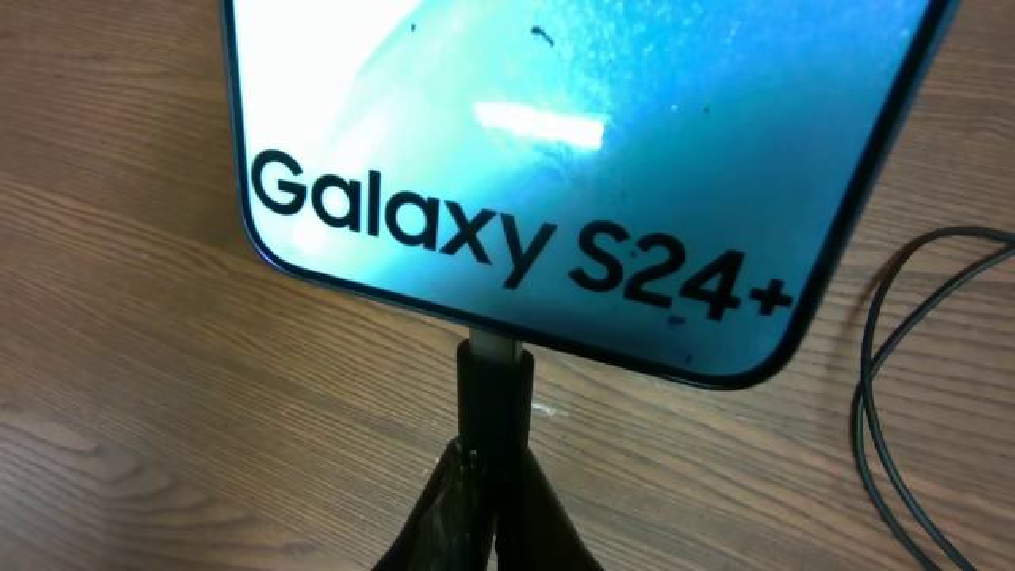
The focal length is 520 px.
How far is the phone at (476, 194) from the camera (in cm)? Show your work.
Real size ~ 7.1 cm
Edges: (240, 194), (866, 194)
Apparent size = 866 - 240 = 626 px
Depth = focal length * real size / apparent size = 520 * 7.1 / 626 = 5.9 cm
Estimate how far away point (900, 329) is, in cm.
28.5
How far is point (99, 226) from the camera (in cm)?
40.1
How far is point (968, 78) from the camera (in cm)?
30.1
